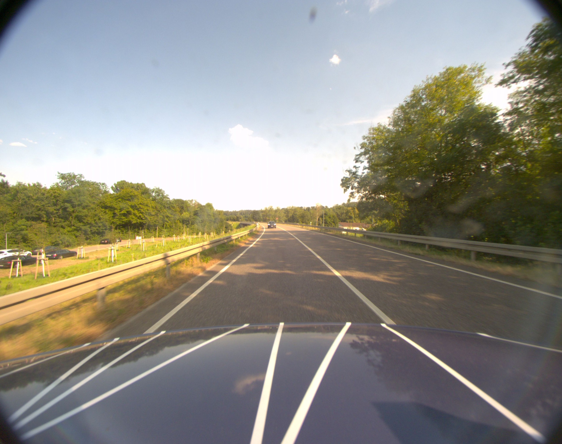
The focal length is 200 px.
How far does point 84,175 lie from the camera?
225 feet

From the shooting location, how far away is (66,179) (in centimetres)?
6569

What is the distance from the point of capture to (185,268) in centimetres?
695

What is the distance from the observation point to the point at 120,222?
6426 centimetres

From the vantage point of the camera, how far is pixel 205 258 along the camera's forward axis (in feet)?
28.2

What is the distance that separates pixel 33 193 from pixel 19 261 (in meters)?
28.2

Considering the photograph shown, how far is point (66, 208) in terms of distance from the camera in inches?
1866

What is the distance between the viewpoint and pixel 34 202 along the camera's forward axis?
124ft

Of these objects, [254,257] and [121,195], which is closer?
[254,257]

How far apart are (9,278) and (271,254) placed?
1169 inches

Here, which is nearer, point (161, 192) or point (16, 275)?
point (16, 275)

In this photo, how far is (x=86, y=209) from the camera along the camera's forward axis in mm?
51066

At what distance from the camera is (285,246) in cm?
1293

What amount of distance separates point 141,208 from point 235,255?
7149 cm

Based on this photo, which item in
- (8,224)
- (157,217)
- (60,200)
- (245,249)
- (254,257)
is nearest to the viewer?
(254,257)

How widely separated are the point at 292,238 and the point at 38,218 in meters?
55.0

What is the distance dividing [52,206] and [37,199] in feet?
10.4

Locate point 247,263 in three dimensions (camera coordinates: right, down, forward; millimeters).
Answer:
(-1378, 1586, 7900)

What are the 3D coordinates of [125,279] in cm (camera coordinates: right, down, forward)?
(-314, 110, 397)

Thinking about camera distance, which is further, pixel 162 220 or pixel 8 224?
pixel 162 220

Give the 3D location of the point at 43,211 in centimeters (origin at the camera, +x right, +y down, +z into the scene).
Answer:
(-4767, -262, 3946)

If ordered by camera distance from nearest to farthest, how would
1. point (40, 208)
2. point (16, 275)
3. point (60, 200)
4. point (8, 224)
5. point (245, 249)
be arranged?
point (245, 249) < point (16, 275) < point (8, 224) < point (40, 208) < point (60, 200)

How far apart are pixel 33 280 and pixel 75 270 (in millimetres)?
3419
